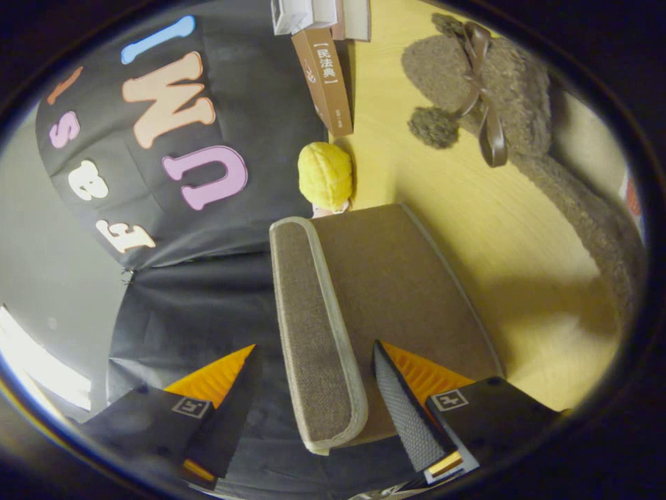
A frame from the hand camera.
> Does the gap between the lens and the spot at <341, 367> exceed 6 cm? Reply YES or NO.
YES
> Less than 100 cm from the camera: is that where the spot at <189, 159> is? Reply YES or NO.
YES
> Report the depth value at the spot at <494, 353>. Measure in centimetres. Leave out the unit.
15.3
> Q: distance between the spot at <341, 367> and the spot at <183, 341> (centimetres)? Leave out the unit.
90.4
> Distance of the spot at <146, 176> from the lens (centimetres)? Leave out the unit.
63.0
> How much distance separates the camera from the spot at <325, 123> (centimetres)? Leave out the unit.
39.5
